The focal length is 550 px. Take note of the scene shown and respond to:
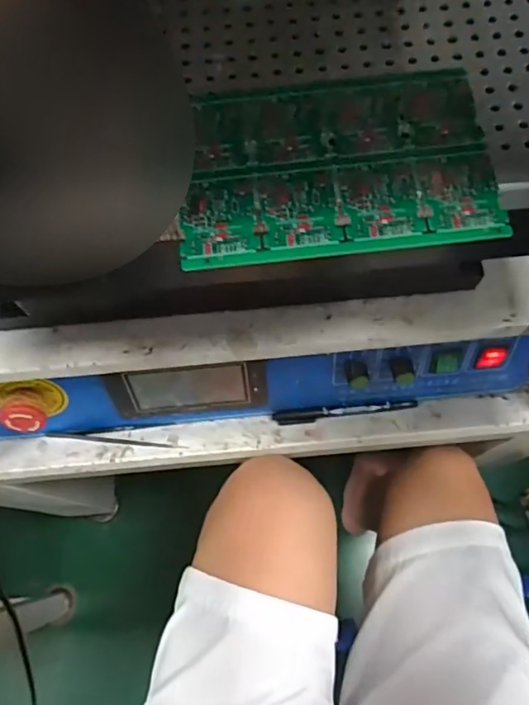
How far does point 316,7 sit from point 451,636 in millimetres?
481

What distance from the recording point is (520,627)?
489 mm

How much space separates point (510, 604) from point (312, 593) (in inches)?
7.07

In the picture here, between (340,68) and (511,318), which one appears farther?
(511,318)

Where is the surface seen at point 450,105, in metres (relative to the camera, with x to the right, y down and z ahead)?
(0.080, -0.106, 0.238)

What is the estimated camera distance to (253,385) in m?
0.490

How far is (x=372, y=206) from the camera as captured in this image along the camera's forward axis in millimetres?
222

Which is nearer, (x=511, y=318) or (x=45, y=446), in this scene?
(x=511, y=318)

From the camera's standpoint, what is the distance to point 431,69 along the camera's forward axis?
0.246m

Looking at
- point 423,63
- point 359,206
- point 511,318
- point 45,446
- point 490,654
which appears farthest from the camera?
point 45,446

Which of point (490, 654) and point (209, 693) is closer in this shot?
point (209, 693)

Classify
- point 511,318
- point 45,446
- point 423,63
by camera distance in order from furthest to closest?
1. point 45,446
2. point 511,318
3. point 423,63

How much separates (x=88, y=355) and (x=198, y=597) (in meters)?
0.219

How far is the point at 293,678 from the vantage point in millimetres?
435

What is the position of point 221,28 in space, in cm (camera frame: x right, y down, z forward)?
(-2.0, -15.0, 25.7)

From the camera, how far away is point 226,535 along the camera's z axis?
1.654 ft

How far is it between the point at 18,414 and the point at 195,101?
334 millimetres

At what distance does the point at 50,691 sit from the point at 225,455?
0.709 m

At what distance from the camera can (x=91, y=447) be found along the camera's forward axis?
530 mm

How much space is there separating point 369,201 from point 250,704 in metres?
0.385

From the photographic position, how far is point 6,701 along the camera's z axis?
906mm

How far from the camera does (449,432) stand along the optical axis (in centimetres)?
52.3

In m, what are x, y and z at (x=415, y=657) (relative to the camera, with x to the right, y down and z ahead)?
(0.131, 0.266, 0.483)
